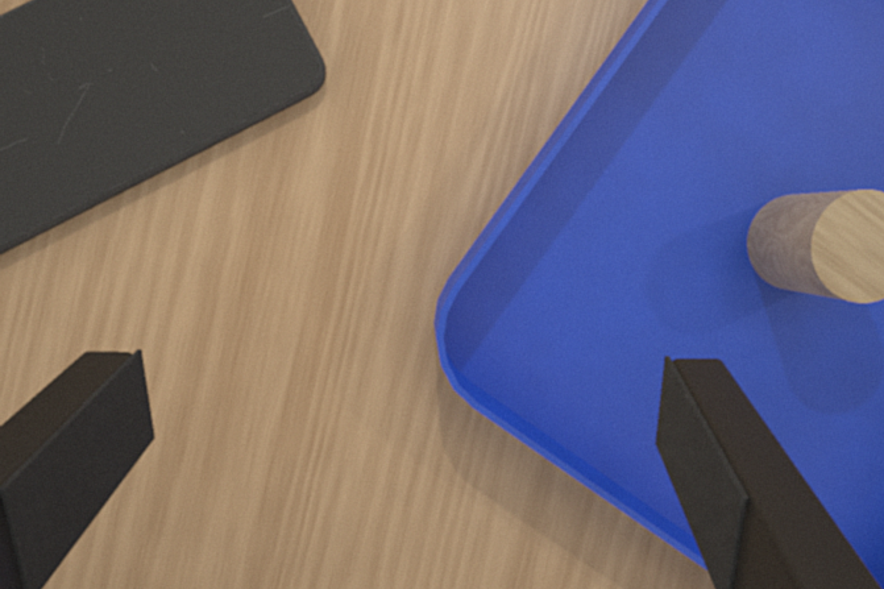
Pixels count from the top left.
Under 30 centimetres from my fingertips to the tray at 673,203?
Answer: yes
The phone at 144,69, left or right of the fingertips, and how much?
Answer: left: 4.2 inches
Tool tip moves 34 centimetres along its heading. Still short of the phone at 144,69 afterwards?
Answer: no
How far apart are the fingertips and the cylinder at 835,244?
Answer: 7.4 inches
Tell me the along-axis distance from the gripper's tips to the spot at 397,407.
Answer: 5.9 inches
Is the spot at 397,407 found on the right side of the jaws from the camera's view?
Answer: no
